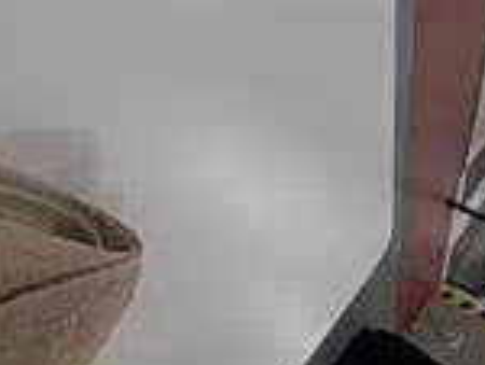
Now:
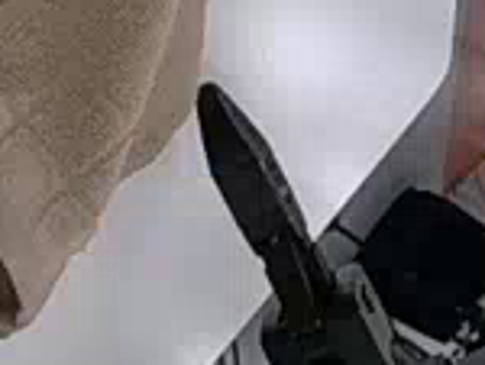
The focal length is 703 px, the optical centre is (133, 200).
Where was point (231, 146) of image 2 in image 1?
moved
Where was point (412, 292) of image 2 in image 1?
out of view
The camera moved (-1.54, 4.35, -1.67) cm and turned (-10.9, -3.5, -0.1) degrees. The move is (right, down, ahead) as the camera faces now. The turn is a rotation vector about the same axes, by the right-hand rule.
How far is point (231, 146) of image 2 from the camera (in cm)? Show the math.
Same point in image 1: it moved, so can't triangulate
Depth by eye ≈ 37.4 cm
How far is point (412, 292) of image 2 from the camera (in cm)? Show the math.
Same point in image 1: out of view, so can't triangulate
Depth by eye ≈ 402.0 cm
